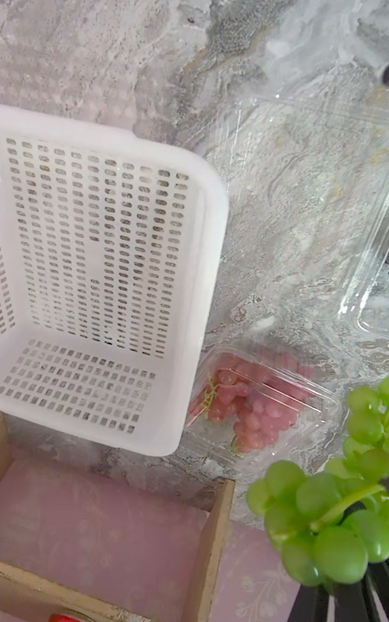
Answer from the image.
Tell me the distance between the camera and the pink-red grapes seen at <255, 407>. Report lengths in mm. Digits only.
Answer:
453
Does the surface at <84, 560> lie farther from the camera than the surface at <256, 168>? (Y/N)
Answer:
Y
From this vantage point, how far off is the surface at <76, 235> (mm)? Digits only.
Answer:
425
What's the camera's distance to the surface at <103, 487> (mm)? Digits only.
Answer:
777
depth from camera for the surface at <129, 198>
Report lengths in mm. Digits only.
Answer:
382
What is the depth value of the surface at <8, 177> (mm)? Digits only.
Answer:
398
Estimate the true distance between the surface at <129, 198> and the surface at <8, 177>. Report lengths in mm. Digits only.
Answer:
122
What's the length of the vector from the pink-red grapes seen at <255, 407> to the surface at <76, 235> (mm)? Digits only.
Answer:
260
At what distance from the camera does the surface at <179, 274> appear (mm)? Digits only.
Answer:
426
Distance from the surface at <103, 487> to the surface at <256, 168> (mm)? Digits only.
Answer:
662
